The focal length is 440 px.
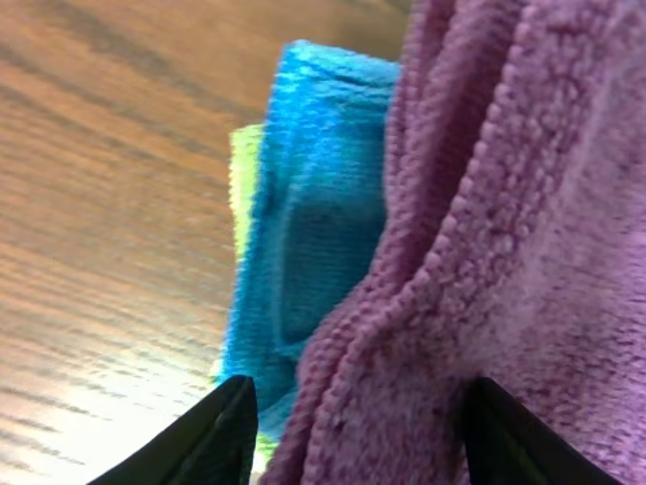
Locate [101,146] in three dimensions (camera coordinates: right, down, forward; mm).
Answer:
(-88, -38, 180)

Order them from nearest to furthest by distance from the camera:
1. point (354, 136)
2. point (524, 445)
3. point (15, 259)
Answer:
point (524, 445), point (354, 136), point (15, 259)

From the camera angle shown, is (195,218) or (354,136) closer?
(354,136)

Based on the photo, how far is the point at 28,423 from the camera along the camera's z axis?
177 mm

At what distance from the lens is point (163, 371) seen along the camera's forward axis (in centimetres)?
18.1

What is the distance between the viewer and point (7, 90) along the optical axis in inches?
6.99

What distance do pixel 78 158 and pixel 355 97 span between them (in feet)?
0.394

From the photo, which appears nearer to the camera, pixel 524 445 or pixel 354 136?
pixel 524 445

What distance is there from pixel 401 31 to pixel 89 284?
0.554ft

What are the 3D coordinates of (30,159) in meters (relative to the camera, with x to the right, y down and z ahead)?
(-0.113, -0.032, 0.178)

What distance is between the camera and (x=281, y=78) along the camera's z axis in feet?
0.399

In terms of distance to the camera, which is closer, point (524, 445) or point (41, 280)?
point (524, 445)

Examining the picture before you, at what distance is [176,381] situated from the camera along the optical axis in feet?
0.596

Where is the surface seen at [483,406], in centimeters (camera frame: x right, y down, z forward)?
(3.0, 3.1, 8.0)

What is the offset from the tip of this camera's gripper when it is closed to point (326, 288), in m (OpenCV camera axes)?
(-0.006, -0.020, 0.034)

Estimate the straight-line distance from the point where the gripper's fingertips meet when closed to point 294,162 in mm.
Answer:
66

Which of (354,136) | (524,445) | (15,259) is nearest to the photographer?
(524,445)

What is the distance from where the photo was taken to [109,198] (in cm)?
18.0

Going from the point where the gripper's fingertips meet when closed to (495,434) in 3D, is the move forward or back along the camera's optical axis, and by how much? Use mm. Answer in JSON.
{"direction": "back", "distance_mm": 22}

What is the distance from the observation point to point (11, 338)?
6.96 inches

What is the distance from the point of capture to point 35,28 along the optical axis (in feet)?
0.587

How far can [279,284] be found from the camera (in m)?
0.129

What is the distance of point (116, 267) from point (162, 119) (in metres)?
0.062

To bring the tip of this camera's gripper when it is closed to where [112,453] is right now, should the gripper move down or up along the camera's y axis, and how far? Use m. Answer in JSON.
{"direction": "down", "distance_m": 0.050}

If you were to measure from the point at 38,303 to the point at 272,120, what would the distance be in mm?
125

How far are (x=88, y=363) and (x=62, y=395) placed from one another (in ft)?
0.050

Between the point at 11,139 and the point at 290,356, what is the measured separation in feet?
0.464
